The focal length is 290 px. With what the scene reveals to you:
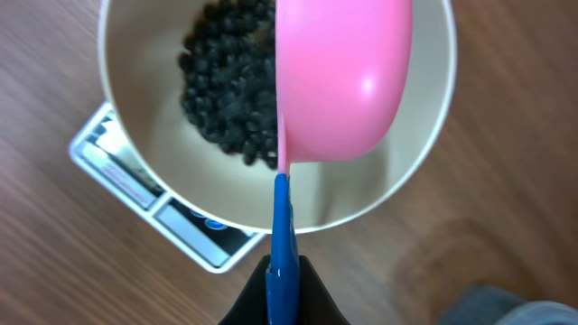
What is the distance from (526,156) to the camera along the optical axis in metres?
0.274

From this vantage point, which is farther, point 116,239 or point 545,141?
point 545,141

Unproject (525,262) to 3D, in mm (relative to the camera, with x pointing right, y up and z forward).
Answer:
(240, -101, 291)

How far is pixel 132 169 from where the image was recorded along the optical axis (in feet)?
0.718

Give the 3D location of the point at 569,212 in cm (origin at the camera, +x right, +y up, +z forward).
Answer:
(28.1, -5.0, 28.8)

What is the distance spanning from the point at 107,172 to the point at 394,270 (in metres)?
0.262

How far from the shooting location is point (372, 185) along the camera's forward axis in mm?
161

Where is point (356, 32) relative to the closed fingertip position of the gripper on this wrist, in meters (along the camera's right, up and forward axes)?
(0.022, 0.074, -0.006)

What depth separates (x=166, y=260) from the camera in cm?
25.1

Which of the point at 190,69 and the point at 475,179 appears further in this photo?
the point at 475,179

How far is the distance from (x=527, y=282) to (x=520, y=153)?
0.439 feet

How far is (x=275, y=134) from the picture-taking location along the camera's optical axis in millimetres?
203

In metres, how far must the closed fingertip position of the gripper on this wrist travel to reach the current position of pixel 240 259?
0.176

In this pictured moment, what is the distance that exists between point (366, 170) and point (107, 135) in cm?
18.4

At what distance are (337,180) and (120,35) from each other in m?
0.137

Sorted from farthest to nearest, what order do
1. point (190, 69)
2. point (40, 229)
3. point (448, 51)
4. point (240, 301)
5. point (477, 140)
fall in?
point (477, 140)
point (40, 229)
point (190, 69)
point (448, 51)
point (240, 301)

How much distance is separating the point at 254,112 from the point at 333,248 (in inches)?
5.87

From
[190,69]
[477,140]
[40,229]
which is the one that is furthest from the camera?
[477,140]

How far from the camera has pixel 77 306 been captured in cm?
24.9

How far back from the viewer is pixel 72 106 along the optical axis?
0.226 meters

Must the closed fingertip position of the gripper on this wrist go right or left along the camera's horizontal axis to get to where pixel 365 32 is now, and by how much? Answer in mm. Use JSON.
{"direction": "right", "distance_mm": 24}

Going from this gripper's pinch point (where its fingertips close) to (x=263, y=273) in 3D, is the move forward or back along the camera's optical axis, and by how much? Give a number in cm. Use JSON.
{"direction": "back", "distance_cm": 1.9}

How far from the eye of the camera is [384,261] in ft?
0.898

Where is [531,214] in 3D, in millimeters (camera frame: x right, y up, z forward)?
(241, -51, 284)

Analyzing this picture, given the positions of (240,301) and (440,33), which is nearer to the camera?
(240,301)

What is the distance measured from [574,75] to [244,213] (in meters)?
0.327

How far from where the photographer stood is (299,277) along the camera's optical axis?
7.3 cm
